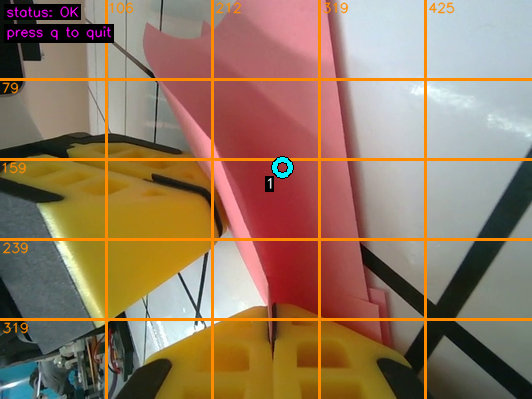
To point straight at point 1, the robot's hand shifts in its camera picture up.
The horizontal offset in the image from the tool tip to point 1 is 0.3 cm to the right.
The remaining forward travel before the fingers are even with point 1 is 2.3 cm.
